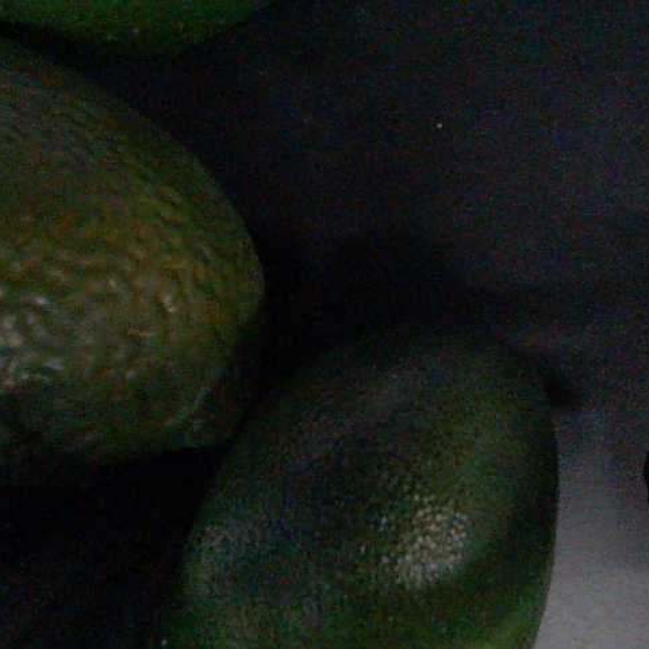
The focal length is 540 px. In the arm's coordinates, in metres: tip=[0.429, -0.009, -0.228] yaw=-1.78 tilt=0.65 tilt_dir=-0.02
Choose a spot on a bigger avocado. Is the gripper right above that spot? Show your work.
Bigger avocado: pixel (68, 256)
Going straight down, the gripper lands at: (409, 451)
Gap right in the picture ≈ -0.039 m
Gap up in the picture ≈ 0.026 m
Picture right, in the arm's axes = (cos(yaw), sin(yaw)) = (cos(-1.78), sin(-1.78)) = (-0.208, -0.978)
Picture up, in the arm's axes = (-sin(yaw), cos(yaw)) = (0.978, -0.208)
Move = gap right × picture right + gap up × picture up = -0.039 × (-0.208, -0.978) + 0.026 × (0.978, -0.208) = (0.034, 0.033) m
Goal = tip + move = (0.429, -0.009) + (0.034, 0.033) = (0.463, 0.024) m
Length of the move = √(0.034² + 0.033²) = 0.047 m
Lined up (within 0.02 m)? 0.047 ≥ 0.02, so no
